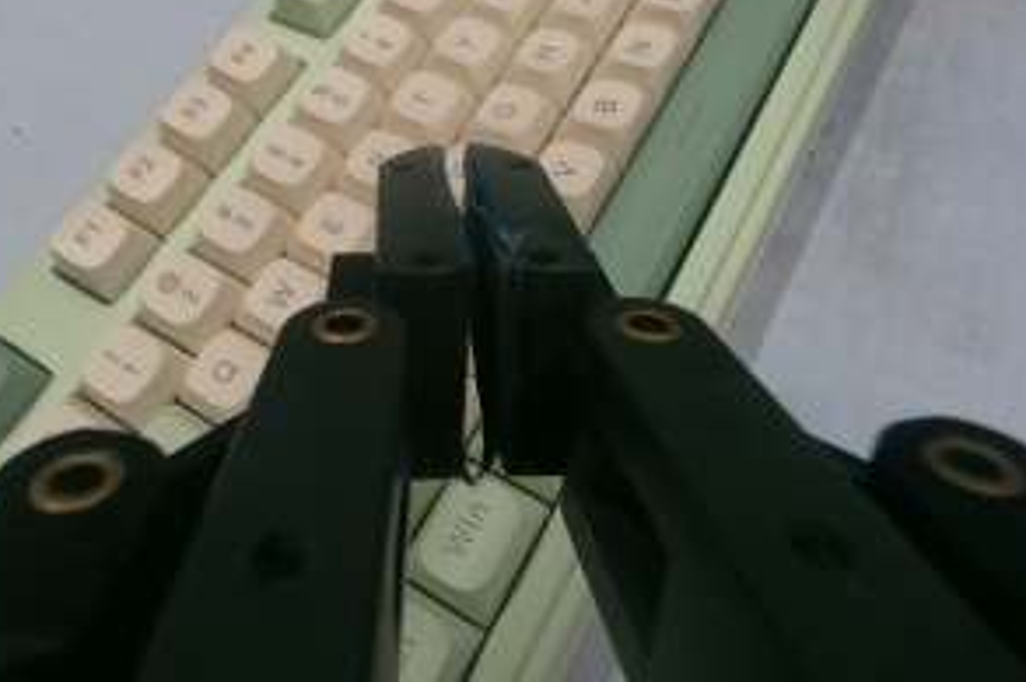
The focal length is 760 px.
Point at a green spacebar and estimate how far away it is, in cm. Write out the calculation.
Position in the image: (677, 166)
Endpoints: (670, 100), (740, 139)
Size in the image = √((740 - 670)² + (139 - 100)²) = 80 px
Real size ≈ 1.7 cm
Depth = focal length × real size / size in the image = 760 × 1.7 / 80 = 16.1 cm
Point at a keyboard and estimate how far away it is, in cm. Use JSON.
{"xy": [586, 5], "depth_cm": 18.0}
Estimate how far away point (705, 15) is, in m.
0.177
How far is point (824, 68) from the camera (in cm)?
17.0
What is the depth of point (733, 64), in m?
0.166
